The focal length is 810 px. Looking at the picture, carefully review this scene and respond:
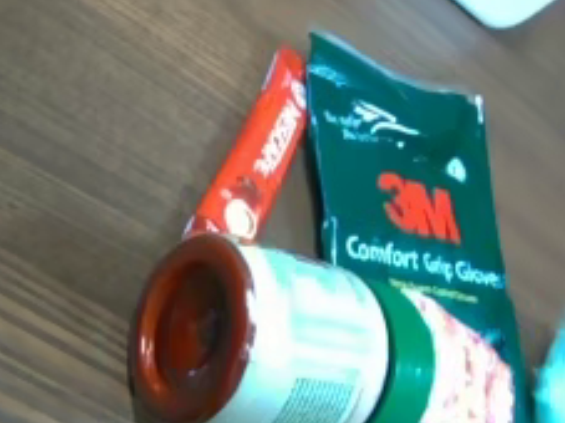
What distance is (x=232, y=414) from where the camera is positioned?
24.0 cm

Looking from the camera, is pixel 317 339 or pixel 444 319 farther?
pixel 444 319

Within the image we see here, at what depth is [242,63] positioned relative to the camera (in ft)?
1.250

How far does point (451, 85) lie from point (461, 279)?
5.69 inches

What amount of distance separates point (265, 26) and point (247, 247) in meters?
0.183

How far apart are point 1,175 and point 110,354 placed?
7.3cm

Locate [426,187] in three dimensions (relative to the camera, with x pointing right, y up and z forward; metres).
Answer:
(0.067, 0.011, 0.419)

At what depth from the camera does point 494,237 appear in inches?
17.44

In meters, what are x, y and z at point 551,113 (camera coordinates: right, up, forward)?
(0.171, 0.063, 0.587)

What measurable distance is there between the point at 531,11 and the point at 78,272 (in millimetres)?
381

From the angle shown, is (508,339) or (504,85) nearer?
(508,339)

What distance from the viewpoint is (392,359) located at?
27.1 cm

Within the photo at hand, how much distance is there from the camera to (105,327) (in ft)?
0.902

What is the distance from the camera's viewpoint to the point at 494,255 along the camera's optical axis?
0.437m

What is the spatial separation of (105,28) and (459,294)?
0.206 metres

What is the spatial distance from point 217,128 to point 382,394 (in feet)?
0.458

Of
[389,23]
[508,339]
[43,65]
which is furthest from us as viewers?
[389,23]

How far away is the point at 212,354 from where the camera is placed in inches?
9.71

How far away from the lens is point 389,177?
40.1 cm

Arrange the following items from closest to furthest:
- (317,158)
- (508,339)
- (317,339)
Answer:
1. (317,339)
2. (317,158)
3. (508,339)

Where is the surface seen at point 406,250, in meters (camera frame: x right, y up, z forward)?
(0.054, -0.018, 0.389)

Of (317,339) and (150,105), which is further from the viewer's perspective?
(150,105)

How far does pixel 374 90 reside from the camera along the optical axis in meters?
0.422
